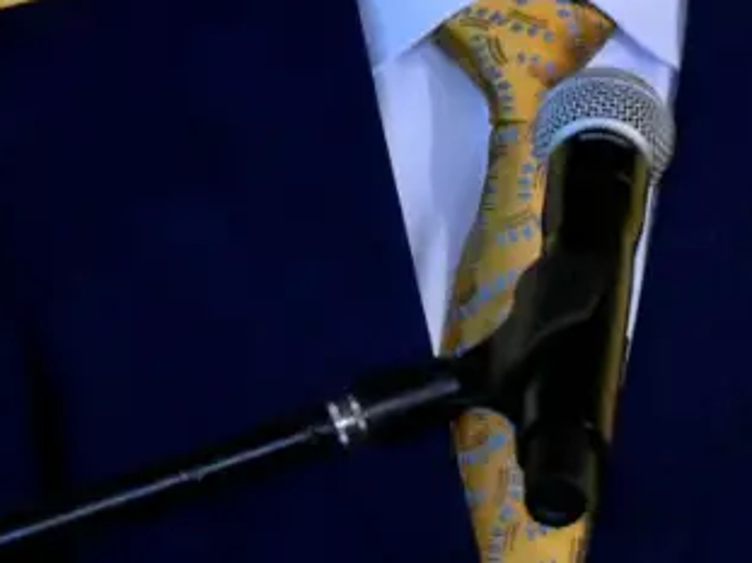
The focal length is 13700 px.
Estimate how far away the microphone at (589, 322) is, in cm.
439.5
